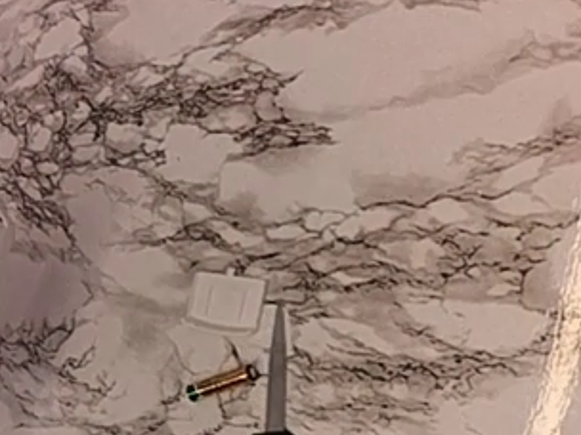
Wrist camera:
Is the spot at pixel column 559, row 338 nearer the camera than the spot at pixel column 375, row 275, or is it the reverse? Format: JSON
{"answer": "spot at pixel column 559, row 338"}
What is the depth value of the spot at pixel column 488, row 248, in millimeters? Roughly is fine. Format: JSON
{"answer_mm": 332}
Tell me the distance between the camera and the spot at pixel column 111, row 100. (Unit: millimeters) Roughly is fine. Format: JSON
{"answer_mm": 484}
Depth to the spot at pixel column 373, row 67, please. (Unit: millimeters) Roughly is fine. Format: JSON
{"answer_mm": 394}
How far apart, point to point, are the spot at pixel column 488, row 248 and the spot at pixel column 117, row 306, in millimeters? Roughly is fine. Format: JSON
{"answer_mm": 237}
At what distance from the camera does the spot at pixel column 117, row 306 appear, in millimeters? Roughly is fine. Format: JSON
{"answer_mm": 420}
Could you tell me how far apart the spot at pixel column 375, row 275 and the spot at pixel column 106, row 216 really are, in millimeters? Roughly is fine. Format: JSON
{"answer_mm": 202}
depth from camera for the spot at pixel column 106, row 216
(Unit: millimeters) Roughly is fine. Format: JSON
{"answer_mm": 450}
